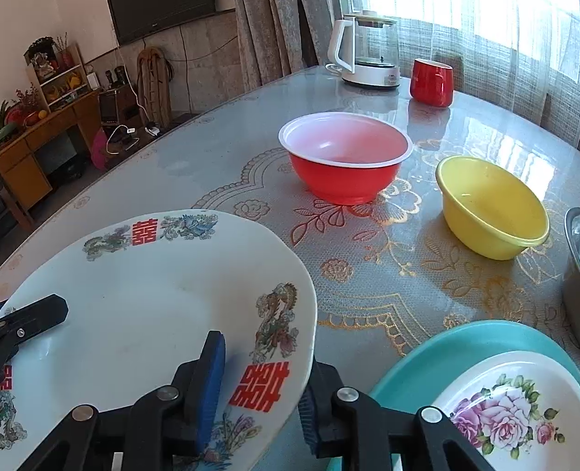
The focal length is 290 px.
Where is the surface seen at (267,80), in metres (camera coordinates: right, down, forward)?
(-0.081, -0.698, 1.134)

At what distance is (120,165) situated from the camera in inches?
14.14

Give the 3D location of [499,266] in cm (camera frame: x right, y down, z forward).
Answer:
(17.6, 2.0, 18.8)

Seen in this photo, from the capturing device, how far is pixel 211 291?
148 millimetres

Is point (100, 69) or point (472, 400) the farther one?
point (100, 69)

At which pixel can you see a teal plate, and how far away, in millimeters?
(472, 334), 139 millimeters

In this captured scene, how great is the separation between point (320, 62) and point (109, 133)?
5.871 feet

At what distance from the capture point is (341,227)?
226 mm

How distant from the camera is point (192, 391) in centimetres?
7.1

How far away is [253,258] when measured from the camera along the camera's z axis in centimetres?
14.4

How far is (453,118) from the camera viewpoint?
42.9cm

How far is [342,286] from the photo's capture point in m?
0.185

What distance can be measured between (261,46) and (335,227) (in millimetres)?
1130

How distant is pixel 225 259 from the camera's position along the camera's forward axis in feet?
0.501

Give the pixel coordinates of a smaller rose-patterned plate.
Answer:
[516, 422]

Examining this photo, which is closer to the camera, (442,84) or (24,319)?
(24,319)

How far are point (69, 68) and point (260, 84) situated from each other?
224.1 cm

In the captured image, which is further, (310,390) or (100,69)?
(100,69)

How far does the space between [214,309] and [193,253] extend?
4.1cm
